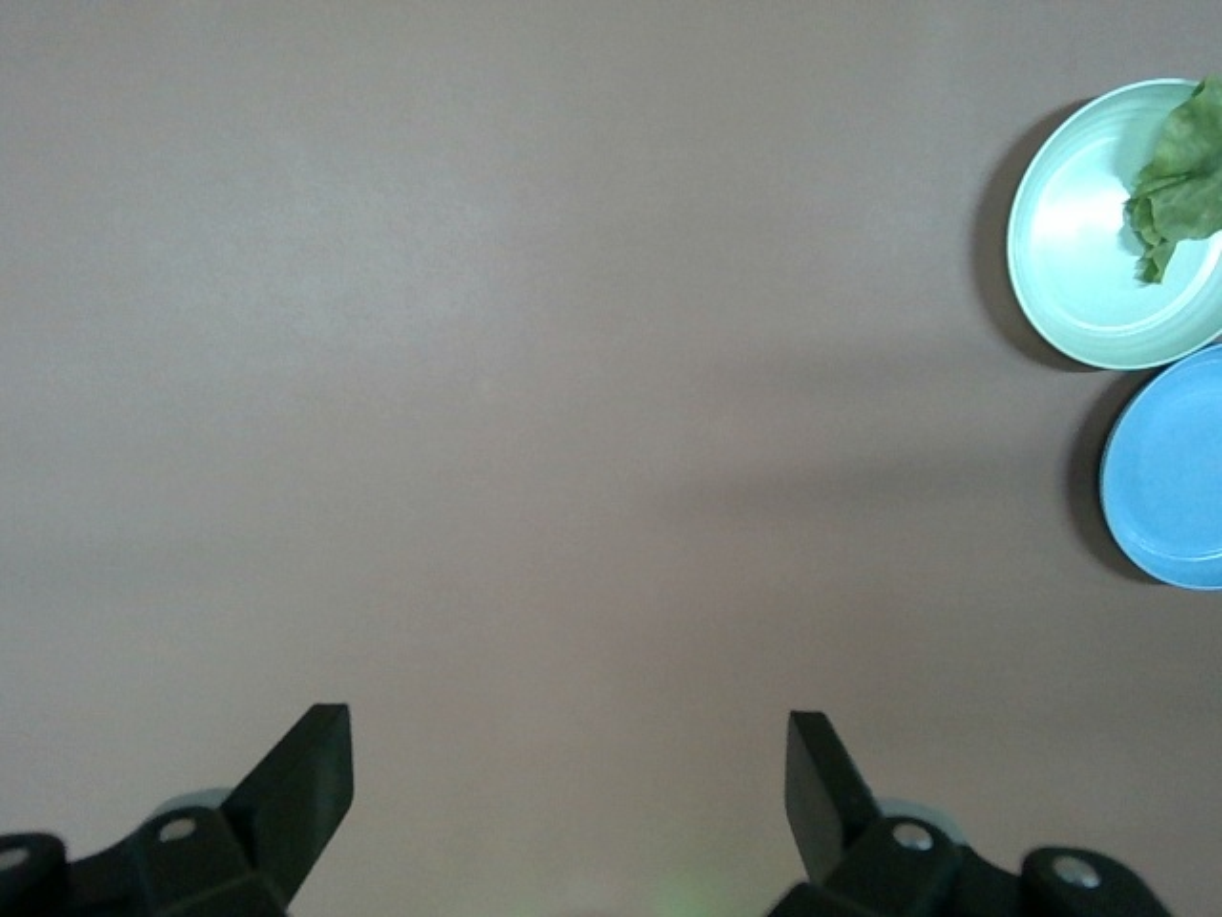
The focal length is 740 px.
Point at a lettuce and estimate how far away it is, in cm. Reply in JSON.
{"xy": [1173, 205], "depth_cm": 52.5}
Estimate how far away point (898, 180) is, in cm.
53.9
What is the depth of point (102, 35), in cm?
51.3
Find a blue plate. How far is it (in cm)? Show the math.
Pixel: (1159, 478)
Edges: (1160, 375), (1160, 579)
Span in the image = 579 - 375 = 204 px
True span: about 16.4 cm
Depth = focal length * true span / span in the image = 740 * 16.4 / 204 = 59.5 cm
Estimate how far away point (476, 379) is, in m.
0.565
